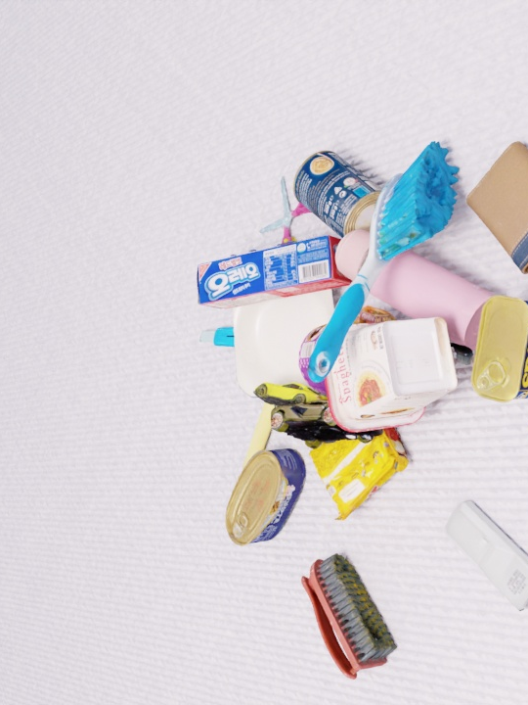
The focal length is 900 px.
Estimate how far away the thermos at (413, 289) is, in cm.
99.7
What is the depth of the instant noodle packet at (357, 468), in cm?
108.0
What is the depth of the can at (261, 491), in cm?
119.4
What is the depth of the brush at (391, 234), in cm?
92.6
